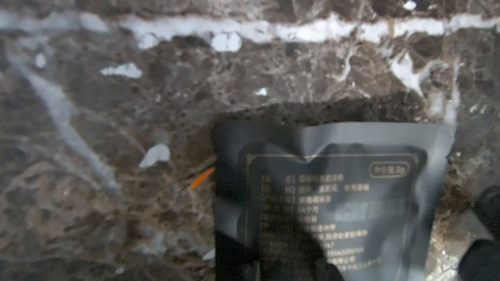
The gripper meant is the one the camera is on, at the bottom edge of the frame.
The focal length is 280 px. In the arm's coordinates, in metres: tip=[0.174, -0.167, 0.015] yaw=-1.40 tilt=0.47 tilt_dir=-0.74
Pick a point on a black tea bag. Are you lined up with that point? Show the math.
Black tea bag: at (333, 176)
Where the gripper would land: (288, 275)
Offset right in the picture ≈ 0.016 m
Offset up in the picture ≈ 0.031 m
Picture right, in the arm's axes = (cos(yaw), sin(yaw)) = (cos(-1.40), sin(-1.40)) = (0.170, -0.985)
Picture up, in the arm's axes = (-sin(yaw), cos(yaw)) = (0.985, 0.170)
Move = offset right × picture right + offset up × picture up = 0.016 × (0.170, -0.985) + 0.031 × (0.985, 0.170) = (0.033, -0.010) m
New position = tip + move = (0.174, -0.167) + (0.033, -0.010) = (0.207, -0.177) m
Length of the move = √(0.033² + (-0.010)²) = 0.034 m
Lined up (within 0.02 m)? 0.034 ≥ 0.02, so no
